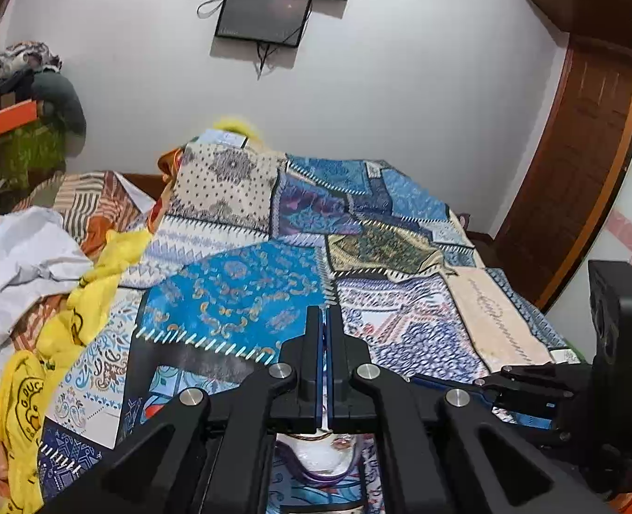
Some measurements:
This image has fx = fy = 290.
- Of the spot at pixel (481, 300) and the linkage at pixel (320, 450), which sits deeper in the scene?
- The spot at pixel (481, 300).
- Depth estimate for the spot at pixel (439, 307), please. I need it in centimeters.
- 33.2 cm.
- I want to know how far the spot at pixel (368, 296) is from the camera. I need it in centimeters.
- 37.8 cm.
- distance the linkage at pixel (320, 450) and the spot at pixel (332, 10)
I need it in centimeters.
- 155.8 cm.
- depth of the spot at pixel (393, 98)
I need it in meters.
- 1.340 m.
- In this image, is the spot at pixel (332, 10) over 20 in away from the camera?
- Yep.
